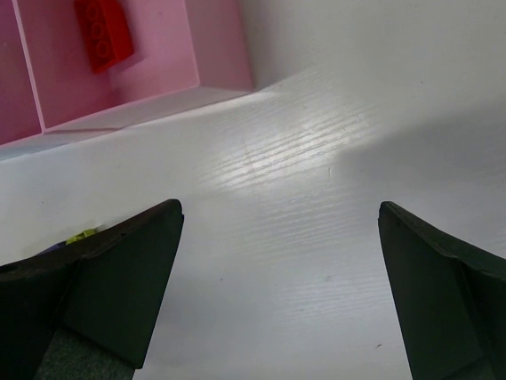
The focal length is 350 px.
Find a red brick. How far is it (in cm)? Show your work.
Pixel: (102, 28)
Endpoints: (81, 34), (126, 21)
Size in the image = √((126 − 81)² + (34 − 21)²) = 47 px
Real size ≈ 4.2 cm
Depth = focal length × real size ÷ size in the image = 350 × 4.2 ÷ 47 = 31.3 cm
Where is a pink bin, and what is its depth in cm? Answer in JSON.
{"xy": [213, 33], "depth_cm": 22.5}
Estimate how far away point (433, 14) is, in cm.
21.7
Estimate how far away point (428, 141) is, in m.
0.23
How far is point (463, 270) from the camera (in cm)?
7.7
